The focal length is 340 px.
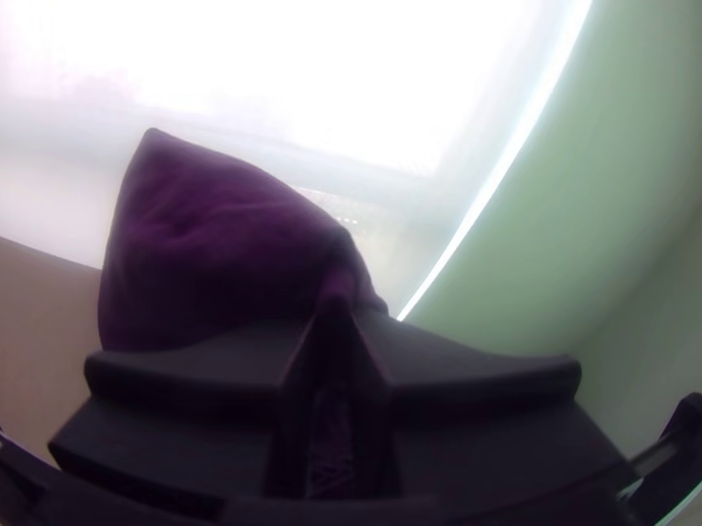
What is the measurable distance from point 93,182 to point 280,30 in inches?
17.74

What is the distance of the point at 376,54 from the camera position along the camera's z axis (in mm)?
413

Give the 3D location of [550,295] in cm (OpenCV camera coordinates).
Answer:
(59.1, 11.2, 86.8)

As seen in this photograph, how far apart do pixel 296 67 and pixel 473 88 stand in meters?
0.28

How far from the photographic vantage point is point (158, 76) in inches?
15.23

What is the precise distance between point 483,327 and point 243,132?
83.0cm

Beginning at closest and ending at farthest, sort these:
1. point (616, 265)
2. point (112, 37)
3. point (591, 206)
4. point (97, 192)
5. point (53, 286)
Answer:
point (112, 37), point (53, 286), point (97, 192), point (591, 206), point (616, 265)

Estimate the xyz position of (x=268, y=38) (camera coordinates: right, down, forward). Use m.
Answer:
(-0.113, -0.310, 0.379)

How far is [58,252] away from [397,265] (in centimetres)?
70.9

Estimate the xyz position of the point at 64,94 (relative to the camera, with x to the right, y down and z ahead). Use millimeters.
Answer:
(-493, -271, 360)

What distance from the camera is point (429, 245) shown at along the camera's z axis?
0.69 meters

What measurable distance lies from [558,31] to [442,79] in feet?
0.78

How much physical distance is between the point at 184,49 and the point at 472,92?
1.478ft

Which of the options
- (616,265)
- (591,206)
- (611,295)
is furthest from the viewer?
(611,295)

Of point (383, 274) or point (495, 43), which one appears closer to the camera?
point (495, 43)

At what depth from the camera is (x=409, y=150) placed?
1.742ft

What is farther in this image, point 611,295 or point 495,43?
point 611,295

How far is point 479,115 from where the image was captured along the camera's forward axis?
49.0 centimetres

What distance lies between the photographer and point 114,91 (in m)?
0.38

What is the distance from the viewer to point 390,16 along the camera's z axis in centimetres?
37.2

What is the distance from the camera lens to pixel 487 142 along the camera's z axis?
0.53 m

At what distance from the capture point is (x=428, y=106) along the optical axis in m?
0.48

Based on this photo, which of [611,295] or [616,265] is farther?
[611,295]
